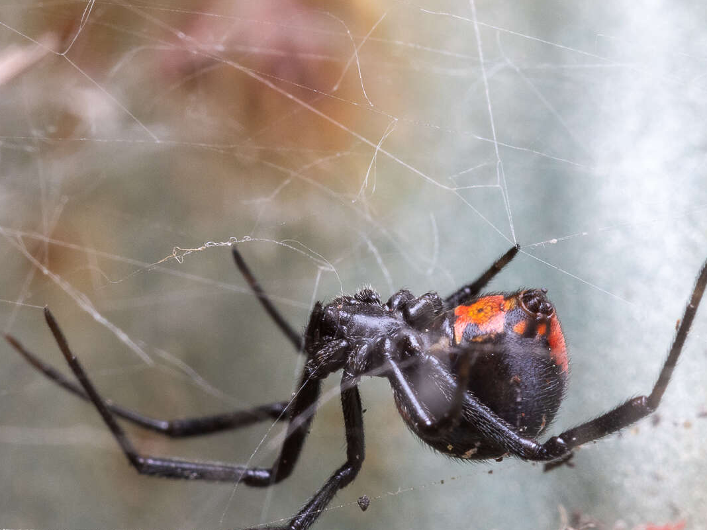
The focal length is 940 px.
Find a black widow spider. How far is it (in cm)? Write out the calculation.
Location: (428, 376)
Edge pixels: (32, 365), (683, 343)
Apparent size = sqrt((683 - 32)**2 + (365 - 343)**2) = 651 px
Real size ~ 3.5 cm
Distance = focal length * real size / apparent size = 940 * 3.5 / 651 = 5.1 cm
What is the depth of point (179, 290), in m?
0.071
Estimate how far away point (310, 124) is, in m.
0.064
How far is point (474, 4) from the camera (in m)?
0.060
